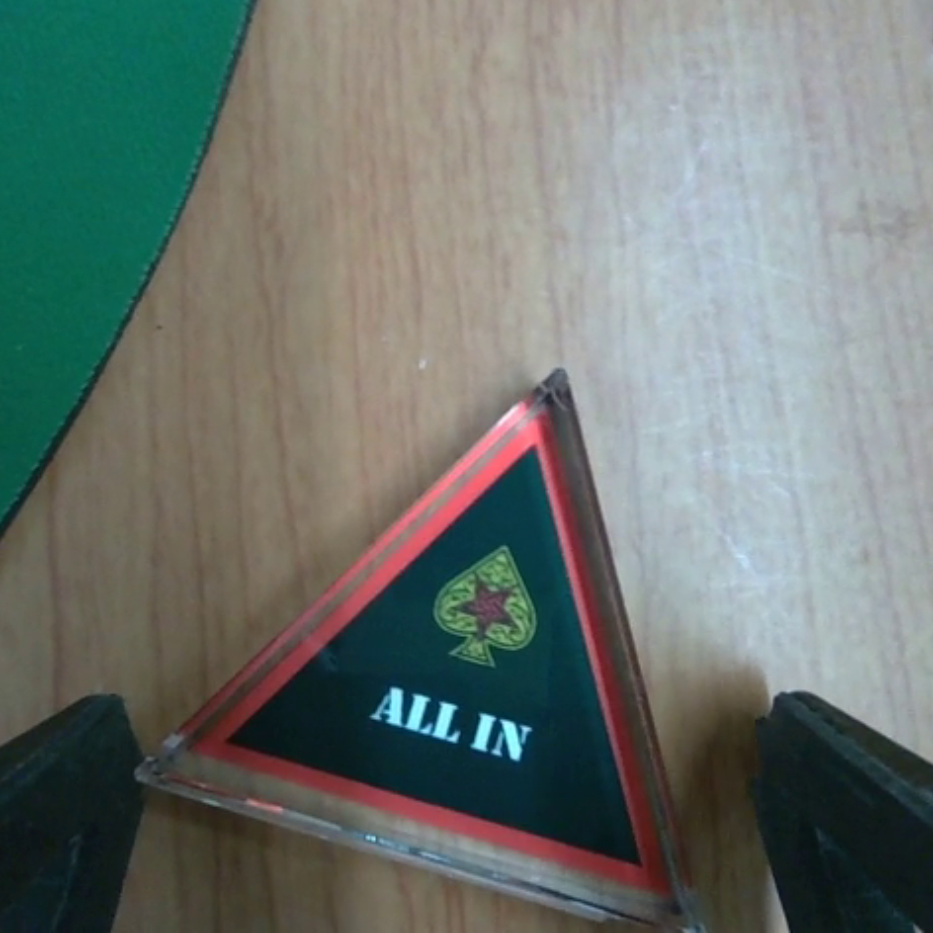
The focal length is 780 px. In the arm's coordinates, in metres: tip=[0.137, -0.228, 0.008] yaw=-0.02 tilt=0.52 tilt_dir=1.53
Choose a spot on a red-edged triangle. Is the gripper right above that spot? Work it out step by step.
Red-edged triangle: at (449, 714)
Where the gripper would land: (443, 743)
Offset right in the picture ≈ 0.001 m
Offset up in the picture ≈ 0.004 m
Picture right, in the arm's axes = (cos(yaw), sin(yaw)) = (cos(-0.02), sin(-0.02)) = (1.000, -0.020)
Picture up, in the arm's axes = (-sin(yaw), cos(yaw)) = (0.020, 1.000)
Move = offset right × picture right + offset up × picture up = 0.001 × (1.000, -0.020) + 0.004 × (0.020, 1.000) = (0.001, 0.004) m
New position = tip + move = (0.137, -0.228) + (0.001, 0.004) = (0.138, -0.224) m
Length of the move = √(0.001² + 0.004²) = 0.004 m
Lined up (within 0.02 m)? 0.004 < 0.02, so yes
